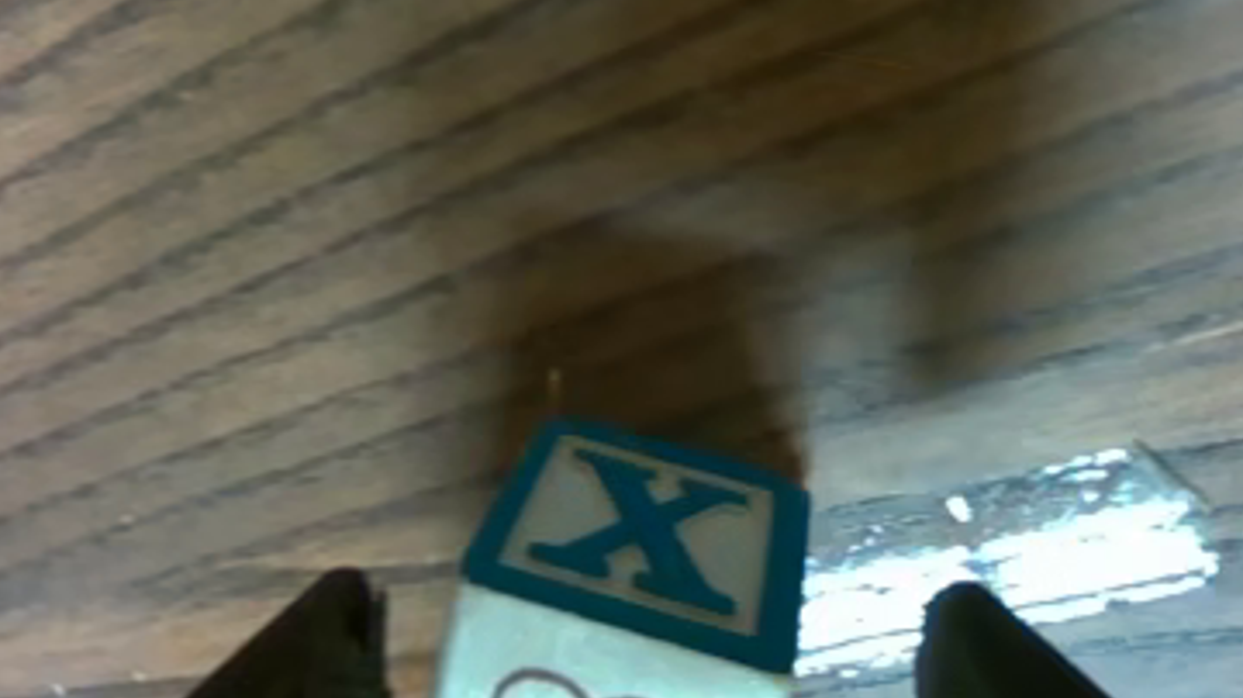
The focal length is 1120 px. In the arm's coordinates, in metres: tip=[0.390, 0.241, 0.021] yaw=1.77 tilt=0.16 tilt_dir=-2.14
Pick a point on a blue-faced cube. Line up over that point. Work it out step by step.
Blue-faced cube: pixel (616, 661)
Going straight down, the gripper lands at: (678, 635)
Error right in the image: about -0.005 m
Error up in the image: about 0.001 m
Image right, in the arm's axes = (cos(yaw), sin(yaw)) = (cos(1.77), sin(1.77)) = (-0.198, 0.980)
Image up, in the arm's axes = (-sin(yaw), cos(yaw)) = (-0.980, -0.198)
Move = error right * image right + error up * image up = -0.005 * (-0.198, 0.980) + 0.001 * (-0.980, -0.198) = (0.000, -0.005) m
Goal = tip + move = (0.390, 0.241) + (0.000, -0.005) = (0.390, 0.236) m
Length of the move = sqrt(0.000^2 + (-0.005)^2) = 0.005 m
Lined up to begin with (within 0.02 m)? 0.005 < 0.02, so yes
